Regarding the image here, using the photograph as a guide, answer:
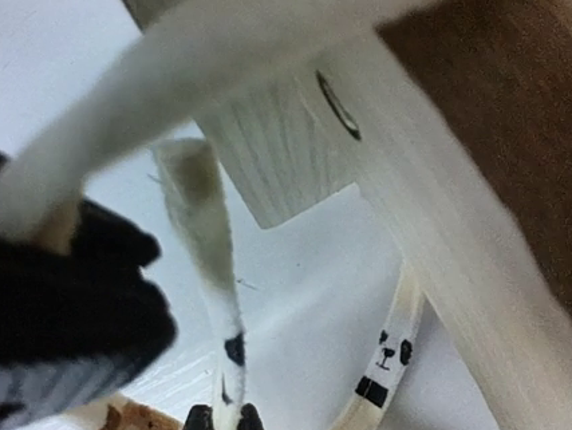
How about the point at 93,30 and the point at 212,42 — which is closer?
the point at 212,42

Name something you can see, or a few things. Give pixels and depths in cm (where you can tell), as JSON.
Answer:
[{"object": "thin printed tie strip", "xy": [223, 370]}, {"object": "broad cream strap", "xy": [252, 40], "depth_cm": 2.8}]

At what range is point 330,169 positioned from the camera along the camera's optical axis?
13.0cm

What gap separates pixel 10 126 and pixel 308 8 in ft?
0.622

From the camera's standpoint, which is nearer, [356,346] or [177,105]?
[177,105]

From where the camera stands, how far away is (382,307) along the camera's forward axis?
142mm

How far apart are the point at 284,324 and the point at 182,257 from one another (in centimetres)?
4.1

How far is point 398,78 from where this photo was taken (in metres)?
0.030

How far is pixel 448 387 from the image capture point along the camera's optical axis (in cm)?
13.4

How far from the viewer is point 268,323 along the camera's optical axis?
0.144 meters

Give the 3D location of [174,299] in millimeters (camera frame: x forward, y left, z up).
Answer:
(149, 37, -28)

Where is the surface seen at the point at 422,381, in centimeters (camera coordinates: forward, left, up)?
(13.5, -4.4, -5.2)

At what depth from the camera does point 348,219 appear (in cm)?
15.0

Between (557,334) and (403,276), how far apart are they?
12.0cm

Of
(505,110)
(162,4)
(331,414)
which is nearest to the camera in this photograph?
(505,110)

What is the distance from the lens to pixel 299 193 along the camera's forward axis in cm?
13.3

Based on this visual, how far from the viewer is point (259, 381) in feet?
0.457

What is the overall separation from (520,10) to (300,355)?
12.8 centimetres
